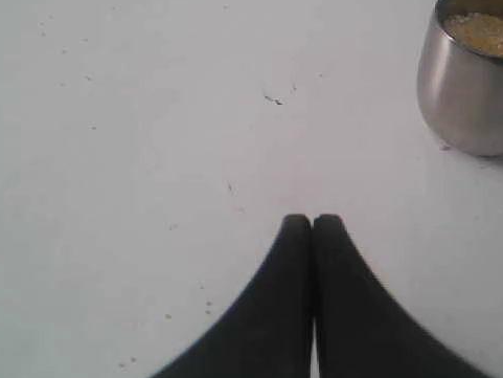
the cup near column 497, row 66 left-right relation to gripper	right
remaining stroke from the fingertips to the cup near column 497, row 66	114mm
